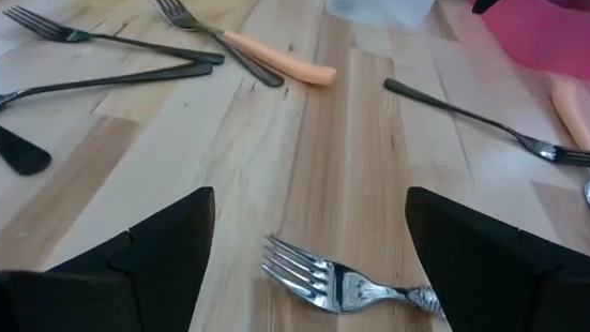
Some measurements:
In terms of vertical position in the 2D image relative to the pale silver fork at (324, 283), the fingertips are further up.
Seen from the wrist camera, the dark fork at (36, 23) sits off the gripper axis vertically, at 5 centimetres up.
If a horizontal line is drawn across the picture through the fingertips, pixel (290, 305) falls below it.
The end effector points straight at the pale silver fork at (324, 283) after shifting 1 centimetre to the right and 6 centimetres down.
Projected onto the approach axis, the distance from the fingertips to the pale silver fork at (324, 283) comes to 3 centimetres.
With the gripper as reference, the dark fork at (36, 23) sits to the left.
